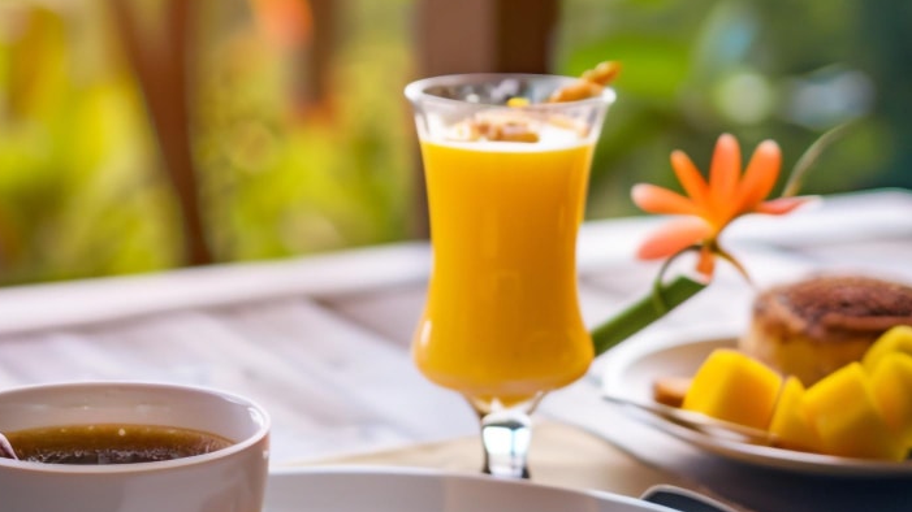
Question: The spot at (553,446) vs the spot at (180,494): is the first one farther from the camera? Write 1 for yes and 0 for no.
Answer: 1

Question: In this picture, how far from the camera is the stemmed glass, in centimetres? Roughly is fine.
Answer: about 86 cm

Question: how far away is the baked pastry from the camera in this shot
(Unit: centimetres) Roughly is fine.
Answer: about 93 cm

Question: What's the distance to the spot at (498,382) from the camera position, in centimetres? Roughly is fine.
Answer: about 84 cm

